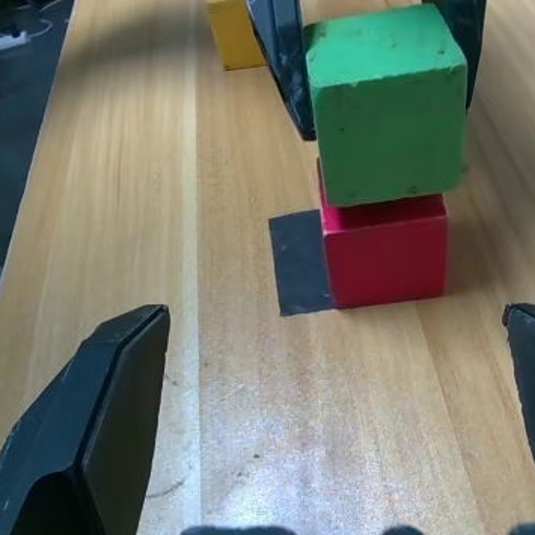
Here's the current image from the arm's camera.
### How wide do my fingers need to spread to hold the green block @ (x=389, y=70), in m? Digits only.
0.040

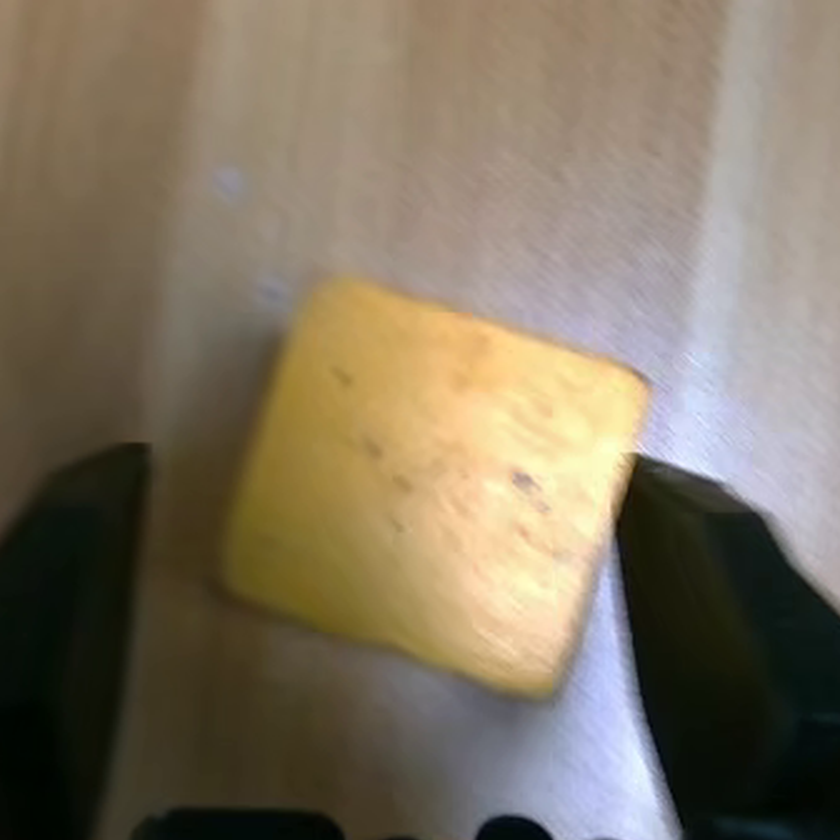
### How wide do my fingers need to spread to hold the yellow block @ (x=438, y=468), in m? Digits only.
0.034

